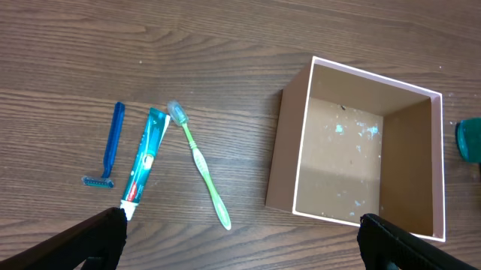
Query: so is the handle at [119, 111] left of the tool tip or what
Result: Yes
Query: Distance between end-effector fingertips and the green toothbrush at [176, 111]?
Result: 10.0 inches
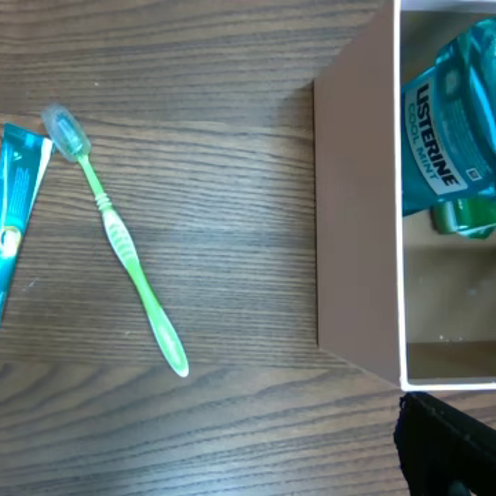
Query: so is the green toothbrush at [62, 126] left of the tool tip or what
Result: Yes
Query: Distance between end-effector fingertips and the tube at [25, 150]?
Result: 8.8 inches
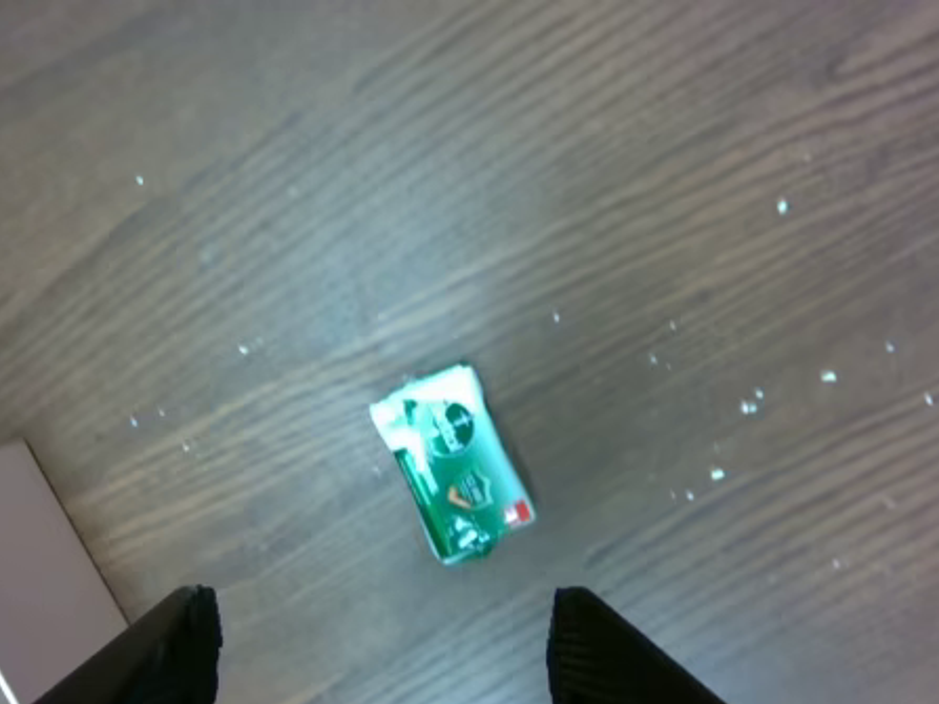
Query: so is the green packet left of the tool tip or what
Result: No
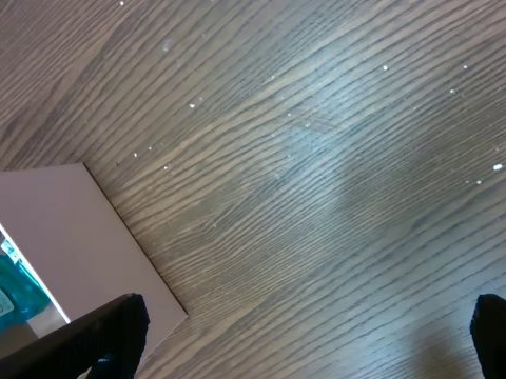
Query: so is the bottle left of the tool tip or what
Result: Yes
